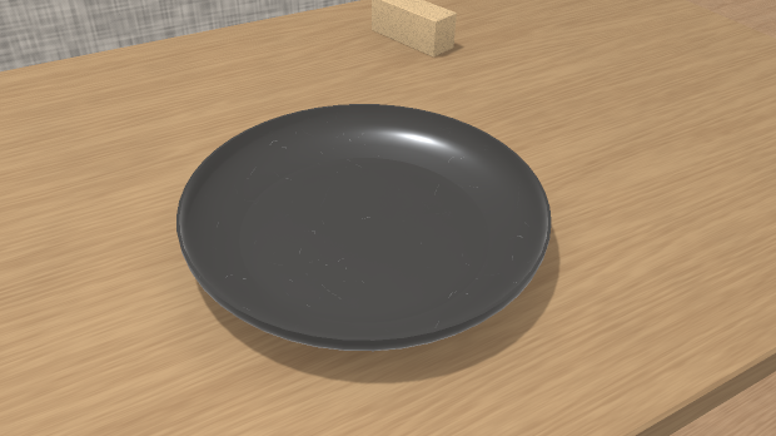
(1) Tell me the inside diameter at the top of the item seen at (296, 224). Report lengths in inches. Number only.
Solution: 9
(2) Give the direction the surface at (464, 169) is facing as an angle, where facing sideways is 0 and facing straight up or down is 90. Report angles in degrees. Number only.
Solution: 69
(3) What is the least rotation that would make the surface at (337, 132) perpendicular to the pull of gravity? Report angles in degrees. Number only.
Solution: 32
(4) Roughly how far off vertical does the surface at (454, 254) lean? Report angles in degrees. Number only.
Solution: 90
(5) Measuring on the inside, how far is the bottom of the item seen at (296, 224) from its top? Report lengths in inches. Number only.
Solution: 1
